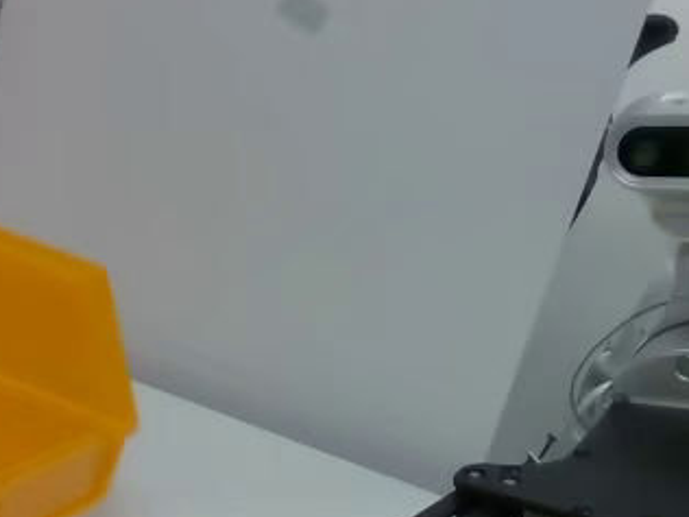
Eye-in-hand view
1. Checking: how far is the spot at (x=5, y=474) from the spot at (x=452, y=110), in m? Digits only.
0.482
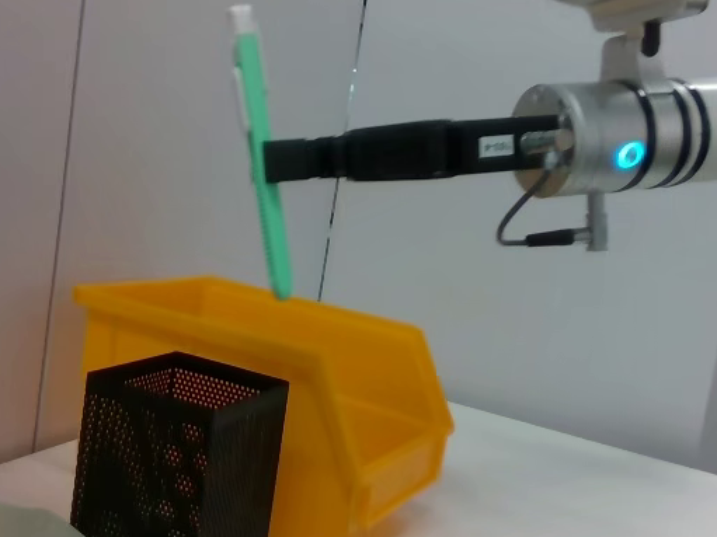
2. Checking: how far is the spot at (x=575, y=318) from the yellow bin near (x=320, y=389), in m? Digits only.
0.467
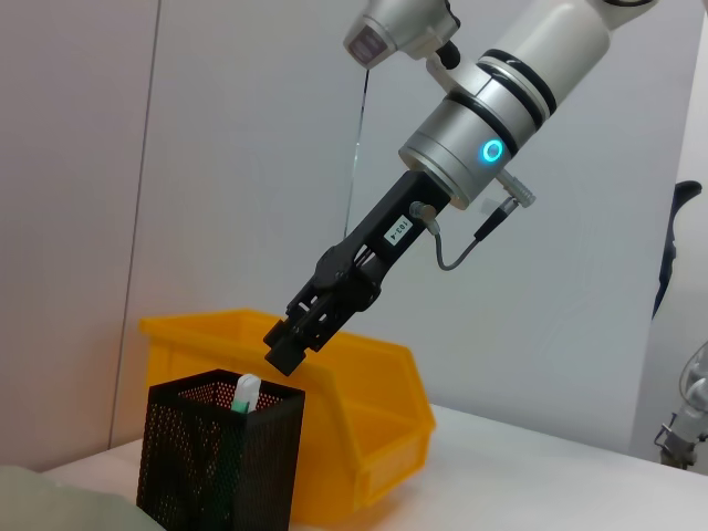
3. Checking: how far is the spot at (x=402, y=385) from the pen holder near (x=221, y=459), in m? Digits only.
0.232
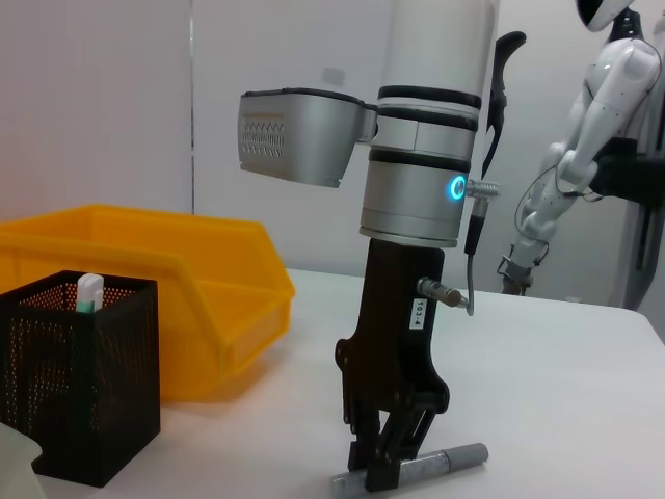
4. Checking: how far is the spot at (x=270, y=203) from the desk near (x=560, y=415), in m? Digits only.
0.519
